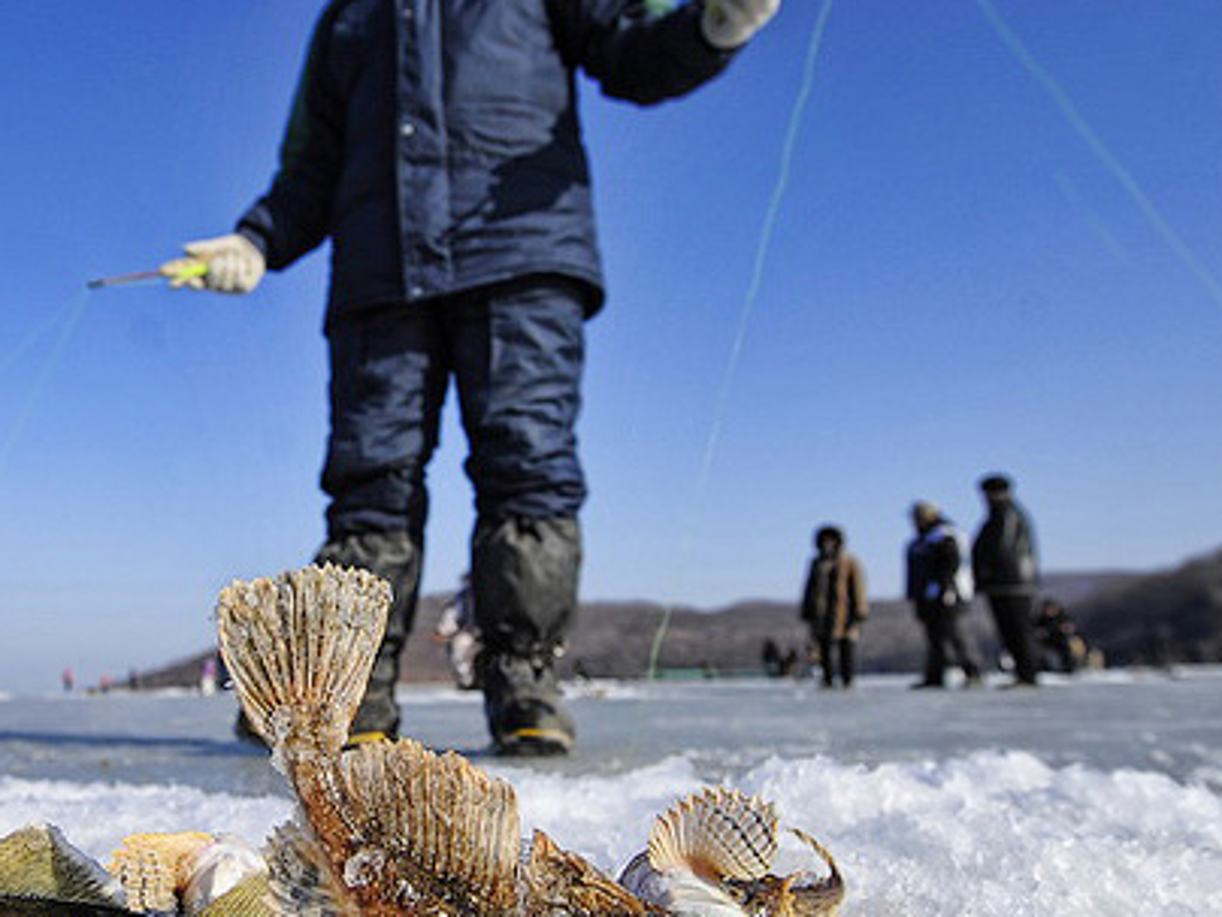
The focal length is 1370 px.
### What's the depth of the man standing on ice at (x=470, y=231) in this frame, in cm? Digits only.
236.1

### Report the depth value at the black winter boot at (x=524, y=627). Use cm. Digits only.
230.5

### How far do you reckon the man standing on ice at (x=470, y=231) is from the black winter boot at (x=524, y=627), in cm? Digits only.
68.6

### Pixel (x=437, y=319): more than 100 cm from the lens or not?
yep

